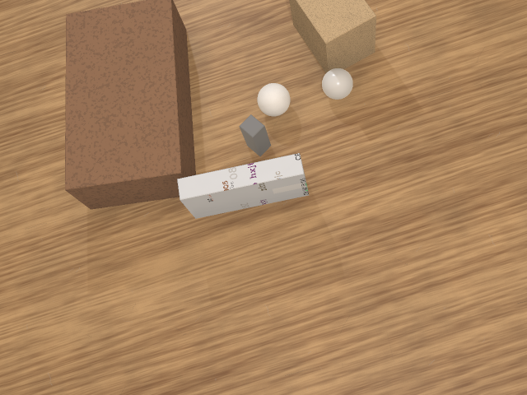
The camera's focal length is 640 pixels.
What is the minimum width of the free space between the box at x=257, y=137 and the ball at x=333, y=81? roughly 0.095 m
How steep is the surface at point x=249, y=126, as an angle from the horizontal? roughly 1 deg
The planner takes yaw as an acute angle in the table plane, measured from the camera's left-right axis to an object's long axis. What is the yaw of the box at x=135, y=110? roughly 84 deg
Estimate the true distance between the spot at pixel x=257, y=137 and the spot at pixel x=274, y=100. roughly 0.060 m
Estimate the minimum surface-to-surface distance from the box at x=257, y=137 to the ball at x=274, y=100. roughly 0.024 m
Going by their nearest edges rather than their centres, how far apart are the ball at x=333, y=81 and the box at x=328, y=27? roughly 0.003 m
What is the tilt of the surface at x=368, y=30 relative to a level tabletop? roughly 90 deg
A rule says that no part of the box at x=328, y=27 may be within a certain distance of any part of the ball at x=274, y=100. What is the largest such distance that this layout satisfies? roughly 0.059 m
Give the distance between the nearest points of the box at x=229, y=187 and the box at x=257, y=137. roughly 0.038 m
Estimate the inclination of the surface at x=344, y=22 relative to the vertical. roughly 90 deg
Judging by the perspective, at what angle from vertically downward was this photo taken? roughly 20 deg
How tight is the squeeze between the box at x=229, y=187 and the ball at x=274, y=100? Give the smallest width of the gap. roughly 0.083 m
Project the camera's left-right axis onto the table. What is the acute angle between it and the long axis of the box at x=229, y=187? roughly 10 deg
